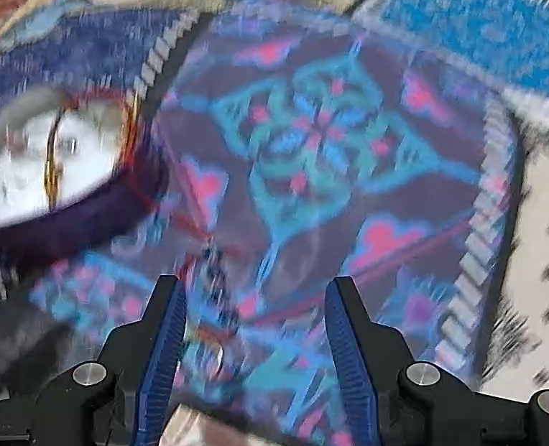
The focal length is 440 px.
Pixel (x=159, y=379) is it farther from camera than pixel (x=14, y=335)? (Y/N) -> N
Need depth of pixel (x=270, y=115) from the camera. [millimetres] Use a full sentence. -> The distance from the camera to pixel (x=270, y=115) is 222 mm.
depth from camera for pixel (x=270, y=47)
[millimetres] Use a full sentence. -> The distance from the camera to pixel (x=270, y=47) is 246 mm.
